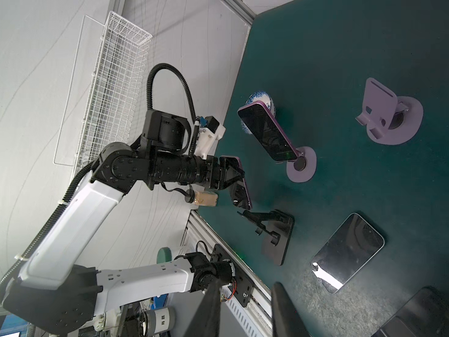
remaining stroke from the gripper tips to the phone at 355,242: 9.3 inches
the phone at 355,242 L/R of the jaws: right
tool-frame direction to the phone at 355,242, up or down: down
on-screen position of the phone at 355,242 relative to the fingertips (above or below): above
